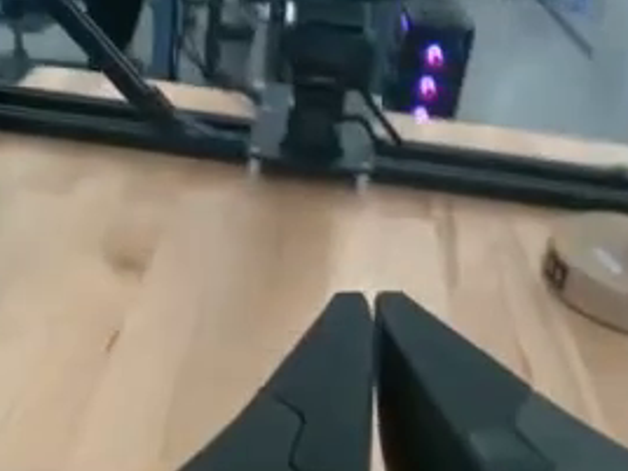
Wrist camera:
Camera distance of the surface at (575, 397) in cm? Round it. Just the number.
53

Camera distance of the surface at (608, 36) in cm? Round it. Just the number.
55

Camera distance of the surface at (12, 422) in cm? Round it. Just the number.
43

Camera distance of the surface at (373, 15) in cm? Round it. Just the number.
67

Camera distance of the surface at (441, 101) in cm? Round it. Just the number.
244

